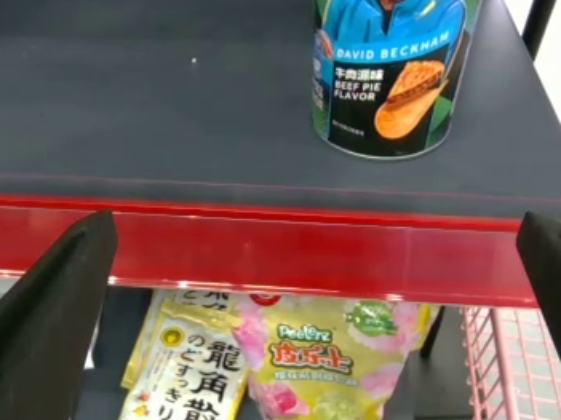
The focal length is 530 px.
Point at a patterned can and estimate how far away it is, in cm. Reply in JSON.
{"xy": [395, 3], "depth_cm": 18.5}
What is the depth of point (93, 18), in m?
0.346
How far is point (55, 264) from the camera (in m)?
0.101
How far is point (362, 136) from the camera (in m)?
0.228
